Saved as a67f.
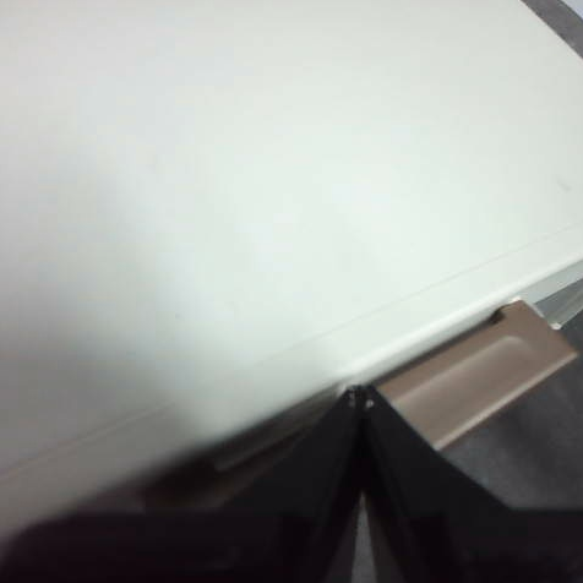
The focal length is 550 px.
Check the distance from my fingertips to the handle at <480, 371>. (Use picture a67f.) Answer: approximately 0.058 m
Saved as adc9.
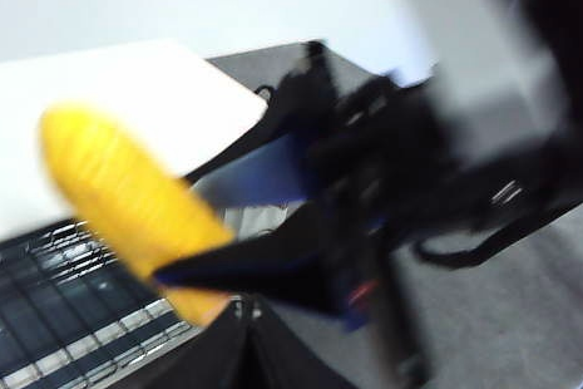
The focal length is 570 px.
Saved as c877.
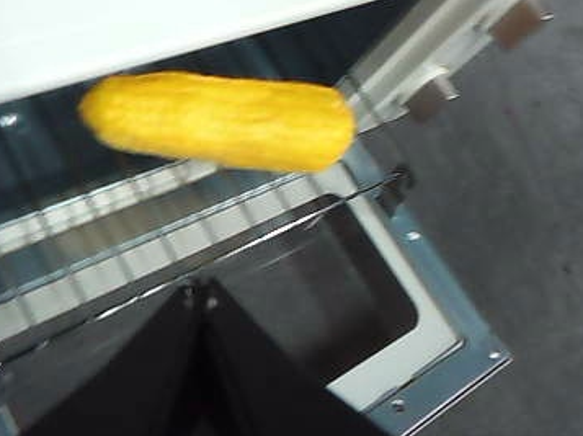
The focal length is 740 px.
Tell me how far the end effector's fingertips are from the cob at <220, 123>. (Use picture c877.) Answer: approximately 0.181 m
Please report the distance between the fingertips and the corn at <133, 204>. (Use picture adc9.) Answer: approximately 0.118 m
